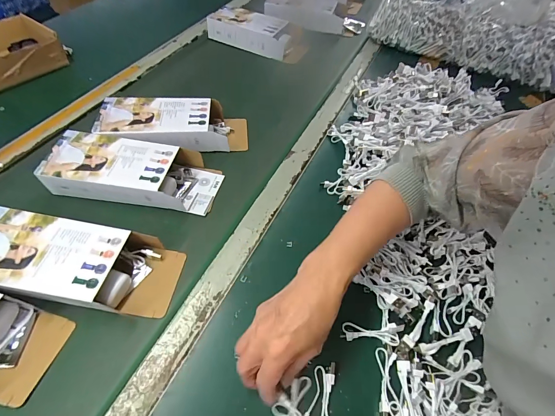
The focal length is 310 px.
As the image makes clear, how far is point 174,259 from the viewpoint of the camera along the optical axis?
1.446 ft

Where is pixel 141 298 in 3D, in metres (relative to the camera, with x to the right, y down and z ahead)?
(-0.175, 0.116, 0.403)

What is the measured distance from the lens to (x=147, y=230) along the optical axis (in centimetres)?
47.7

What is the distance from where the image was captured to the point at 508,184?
0.269 meters

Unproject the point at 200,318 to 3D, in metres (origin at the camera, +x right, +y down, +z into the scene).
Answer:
(-0.096, 0.137, 0.389)

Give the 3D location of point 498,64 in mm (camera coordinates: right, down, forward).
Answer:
(503, -328, 719)

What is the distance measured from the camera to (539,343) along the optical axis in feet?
0.717

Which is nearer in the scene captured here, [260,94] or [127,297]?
[127,297]

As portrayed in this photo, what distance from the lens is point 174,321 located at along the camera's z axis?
0.386 meters

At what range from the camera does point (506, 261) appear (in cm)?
26.8

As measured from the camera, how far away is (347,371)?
0.358 meters

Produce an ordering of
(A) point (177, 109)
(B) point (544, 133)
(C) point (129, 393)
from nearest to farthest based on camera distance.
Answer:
1. (B) point (544, 133)
2. (C) point (129, 393)
3. (A) point (177, 109)

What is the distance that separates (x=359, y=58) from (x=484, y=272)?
0.583m

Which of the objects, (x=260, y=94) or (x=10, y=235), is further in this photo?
(x=260, y=94)

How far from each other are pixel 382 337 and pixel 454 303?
0.119 m

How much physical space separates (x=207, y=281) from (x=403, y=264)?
0.266 metres

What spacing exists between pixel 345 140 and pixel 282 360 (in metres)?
0.399

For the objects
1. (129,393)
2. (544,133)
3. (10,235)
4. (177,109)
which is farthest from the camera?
(177,109)

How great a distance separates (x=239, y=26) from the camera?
766 mm

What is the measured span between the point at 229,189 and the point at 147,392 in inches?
11.85

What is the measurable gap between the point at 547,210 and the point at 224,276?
0.342m

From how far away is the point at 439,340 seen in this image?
14.80 inches

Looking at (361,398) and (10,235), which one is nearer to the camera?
(361,398)
